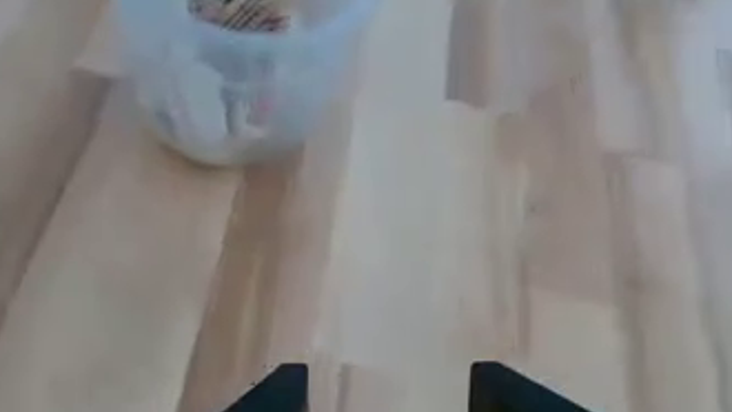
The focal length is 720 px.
| sensor-to-spot at pixel (x=378, y=54) distance (millimeters) | 408 |
| the spot at pixel (x=120, y=54) distance from lens (millimeters) | 358 |
| the spot at pixel (x=675, y=89) depth from viewpoint (millimeters) | 454 |
| the spot at pixel (x=697, y=262) vs the spot at pixel (x=262, y=49) farther | spot at pixel (x=697, y=262) |
| the spot at pixel (x=664, y=21) camera range (millimeters) | 501 |
| the spot at pixel (x=85, y=320) distance from lens (millimeters) | 264 |
